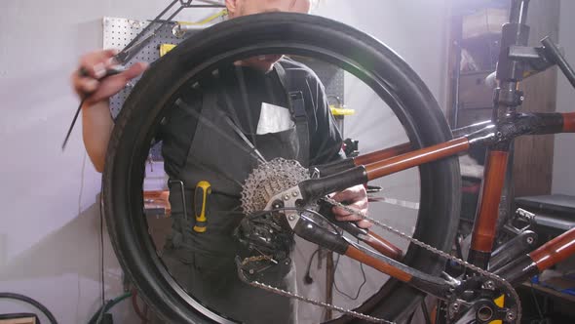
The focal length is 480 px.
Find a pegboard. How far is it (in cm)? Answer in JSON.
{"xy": [165, 36], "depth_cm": 174.4}
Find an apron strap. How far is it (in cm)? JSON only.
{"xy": [296, 114], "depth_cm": 100.9}
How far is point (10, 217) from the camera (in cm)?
169.6
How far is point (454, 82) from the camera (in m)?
2.144
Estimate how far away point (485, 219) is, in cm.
85.9
